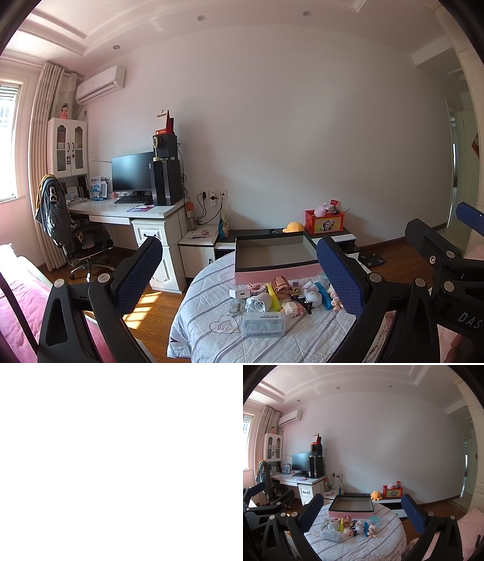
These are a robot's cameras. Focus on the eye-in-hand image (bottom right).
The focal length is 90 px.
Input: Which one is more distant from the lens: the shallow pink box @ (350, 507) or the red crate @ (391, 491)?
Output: Farther: the red crate
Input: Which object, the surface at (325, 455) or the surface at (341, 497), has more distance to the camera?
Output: The more distant is the surface at (325, 455).
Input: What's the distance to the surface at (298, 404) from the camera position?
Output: The depth is 5.3 ft.
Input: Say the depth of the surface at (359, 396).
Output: Close to 5.2 ft.
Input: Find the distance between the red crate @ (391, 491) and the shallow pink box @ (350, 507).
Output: They're about 3.5 ft apart.
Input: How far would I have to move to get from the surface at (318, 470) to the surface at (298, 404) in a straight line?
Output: Approximately 6.6 ft.
